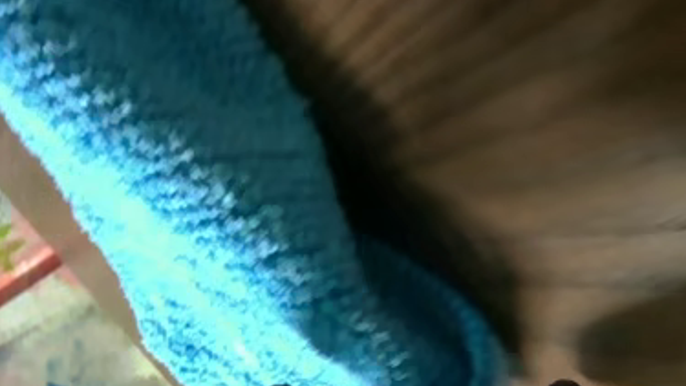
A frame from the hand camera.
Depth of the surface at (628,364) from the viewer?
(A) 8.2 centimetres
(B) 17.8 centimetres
A
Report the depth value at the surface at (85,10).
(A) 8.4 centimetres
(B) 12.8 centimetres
A
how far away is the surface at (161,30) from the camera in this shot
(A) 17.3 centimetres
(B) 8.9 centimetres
B
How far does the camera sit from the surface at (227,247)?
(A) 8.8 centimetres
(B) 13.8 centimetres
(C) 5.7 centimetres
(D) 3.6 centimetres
A
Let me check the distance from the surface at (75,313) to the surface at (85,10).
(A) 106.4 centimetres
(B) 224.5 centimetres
A
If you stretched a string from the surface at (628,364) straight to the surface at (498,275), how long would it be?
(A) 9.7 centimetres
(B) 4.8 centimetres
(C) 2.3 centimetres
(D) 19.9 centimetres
C
